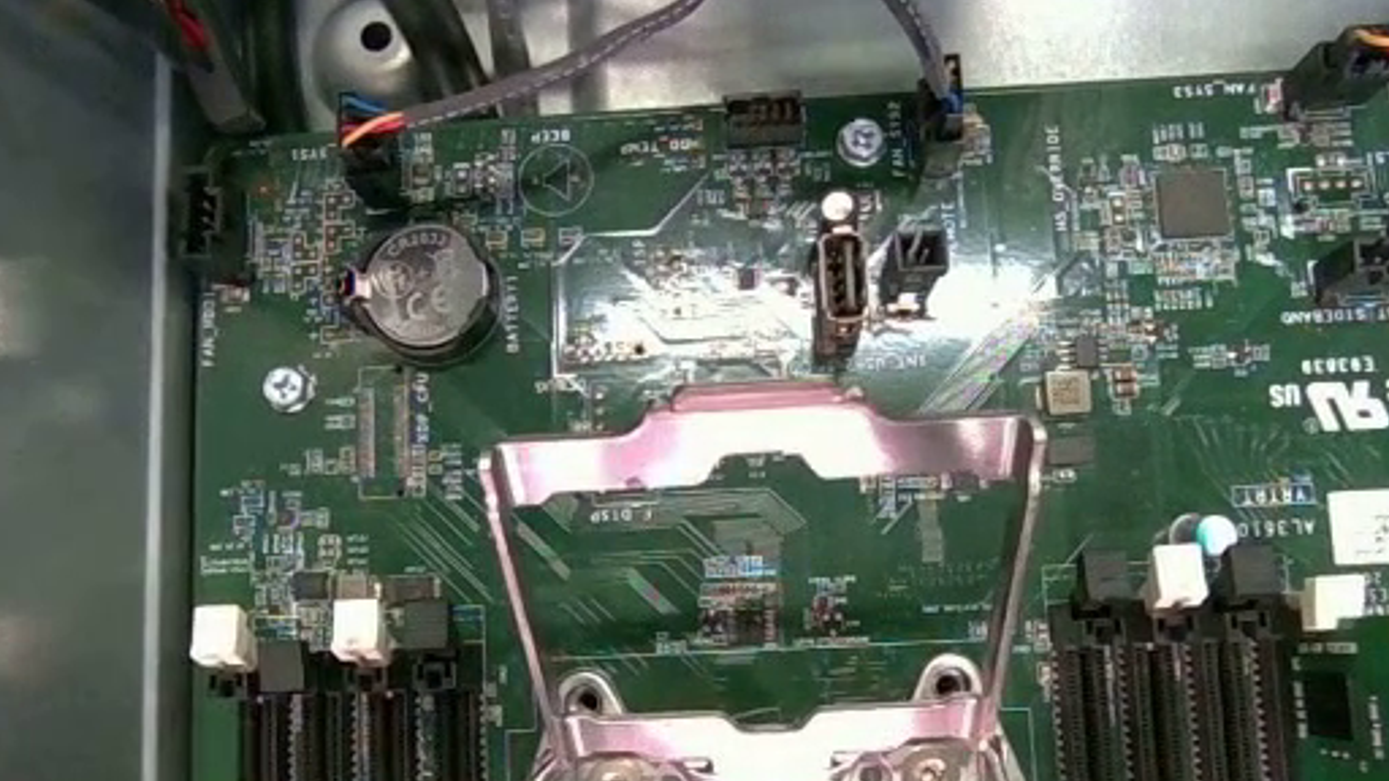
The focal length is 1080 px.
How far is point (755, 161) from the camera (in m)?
0.175
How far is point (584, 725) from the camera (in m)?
0.162
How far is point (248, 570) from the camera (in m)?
0.171
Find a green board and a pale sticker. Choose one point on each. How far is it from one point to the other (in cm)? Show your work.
Green board: pixel (644, 248), depth ≈ 17.4 cm
Pale sticker: pixel (1374, 524), depth ≈ 16.4 cm
Offset in the image plane ≈ 12.1 cm
Depth offset = 17.4 - 16.4 = 1.0 cm
Distance = √(offset in the image plane² + depth offset²) = √(12.1² + 1.0²) = 12.1 cm
